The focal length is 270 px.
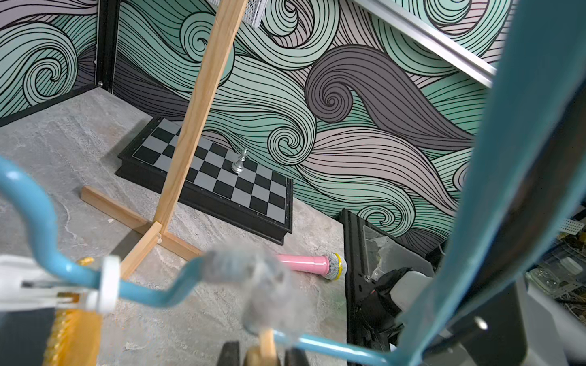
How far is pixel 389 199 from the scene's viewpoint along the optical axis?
794mm

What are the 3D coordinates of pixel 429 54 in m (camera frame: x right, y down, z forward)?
(0.272, -0.244, 0.612)

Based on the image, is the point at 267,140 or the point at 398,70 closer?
the point at 398,70

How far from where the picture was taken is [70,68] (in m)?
0.571

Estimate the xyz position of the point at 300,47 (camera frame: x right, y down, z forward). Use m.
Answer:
(0.011, -0.279, 0.626)

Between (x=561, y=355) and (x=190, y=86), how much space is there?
0.746 metres

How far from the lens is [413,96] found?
657 mm

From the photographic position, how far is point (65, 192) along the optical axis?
40.5 centimetres

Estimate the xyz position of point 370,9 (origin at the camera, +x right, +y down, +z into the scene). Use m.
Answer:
(0.142, -0.308, 0.562)

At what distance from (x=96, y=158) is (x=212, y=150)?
233 millimetres

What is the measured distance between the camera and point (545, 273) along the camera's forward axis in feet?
2.723

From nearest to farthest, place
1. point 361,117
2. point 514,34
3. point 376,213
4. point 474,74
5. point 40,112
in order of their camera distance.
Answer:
point 514,34 < point 40,112 < point 474,74 < point 361,117 < point 376,213

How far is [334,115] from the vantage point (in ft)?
2.280

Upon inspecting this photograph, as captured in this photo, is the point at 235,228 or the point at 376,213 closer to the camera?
the point at 235,228

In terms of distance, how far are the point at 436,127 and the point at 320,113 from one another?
0.267 m

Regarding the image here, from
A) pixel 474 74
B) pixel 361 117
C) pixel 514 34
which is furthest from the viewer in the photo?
pixel 361 117

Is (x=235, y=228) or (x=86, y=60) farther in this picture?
(x=86, y=60)

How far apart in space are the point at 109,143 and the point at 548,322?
664 millimetres

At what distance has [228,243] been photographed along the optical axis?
1.659 ft

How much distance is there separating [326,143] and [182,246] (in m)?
0.449

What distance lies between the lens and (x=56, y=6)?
0.488 m

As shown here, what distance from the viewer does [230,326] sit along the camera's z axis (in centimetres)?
39.6

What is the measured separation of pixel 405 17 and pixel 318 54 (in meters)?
0.172
